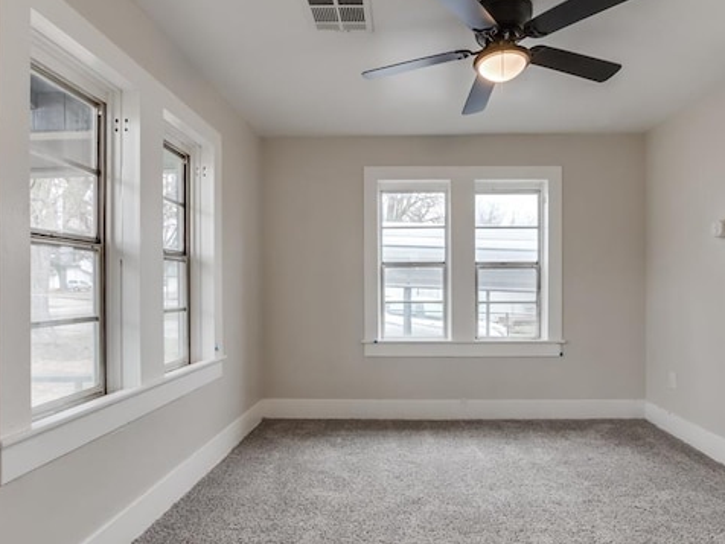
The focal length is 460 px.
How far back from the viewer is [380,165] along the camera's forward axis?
13.4 ft

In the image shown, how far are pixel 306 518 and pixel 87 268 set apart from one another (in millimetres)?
1585

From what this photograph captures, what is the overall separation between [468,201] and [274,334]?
209cm

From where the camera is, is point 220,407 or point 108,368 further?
point 220,407

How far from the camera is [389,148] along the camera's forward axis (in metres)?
4.09

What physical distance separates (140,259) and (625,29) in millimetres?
2686

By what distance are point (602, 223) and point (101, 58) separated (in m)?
3.72

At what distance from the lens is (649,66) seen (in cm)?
268

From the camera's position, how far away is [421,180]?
4.07m

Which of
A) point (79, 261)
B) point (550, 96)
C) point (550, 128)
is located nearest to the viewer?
point (79, 261)

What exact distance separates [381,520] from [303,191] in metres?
2.79

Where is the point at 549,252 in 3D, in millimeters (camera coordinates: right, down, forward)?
(1648, -173, 3938)

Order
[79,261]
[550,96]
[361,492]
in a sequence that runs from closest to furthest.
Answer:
[79,261] < [361,492] < [550,96]

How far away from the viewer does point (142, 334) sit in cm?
229

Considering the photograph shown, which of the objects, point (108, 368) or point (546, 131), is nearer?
point (108, 368)

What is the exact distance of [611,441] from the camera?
10.9ft

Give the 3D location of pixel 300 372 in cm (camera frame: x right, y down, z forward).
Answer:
(-54, 90, 415)

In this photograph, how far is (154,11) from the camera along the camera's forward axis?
2.35 metres

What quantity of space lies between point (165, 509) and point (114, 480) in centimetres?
47

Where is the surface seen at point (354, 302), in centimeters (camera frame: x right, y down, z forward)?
(-6, 27, 411)

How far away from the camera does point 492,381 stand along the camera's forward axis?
398cm

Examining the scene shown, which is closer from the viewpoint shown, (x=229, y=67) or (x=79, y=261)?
(x=79, y=261)

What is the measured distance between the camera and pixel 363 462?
10.1 feet
